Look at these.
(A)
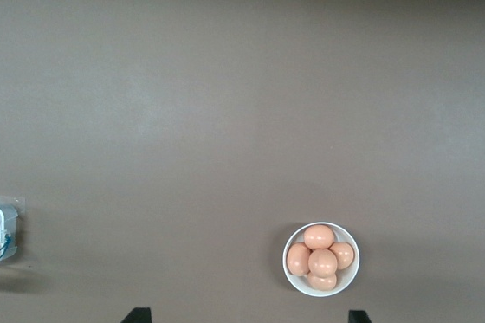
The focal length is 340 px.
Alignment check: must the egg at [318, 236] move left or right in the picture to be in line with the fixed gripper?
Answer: Left
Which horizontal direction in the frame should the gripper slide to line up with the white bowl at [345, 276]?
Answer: Right
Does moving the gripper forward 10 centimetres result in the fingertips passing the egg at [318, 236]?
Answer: No
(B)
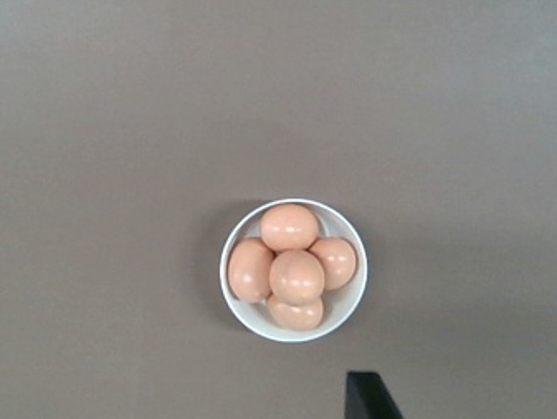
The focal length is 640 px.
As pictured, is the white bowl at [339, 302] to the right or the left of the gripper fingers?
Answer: Right
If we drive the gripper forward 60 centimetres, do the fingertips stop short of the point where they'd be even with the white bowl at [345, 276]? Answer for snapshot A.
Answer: No
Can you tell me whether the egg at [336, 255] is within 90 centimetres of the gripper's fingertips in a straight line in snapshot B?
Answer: Yes
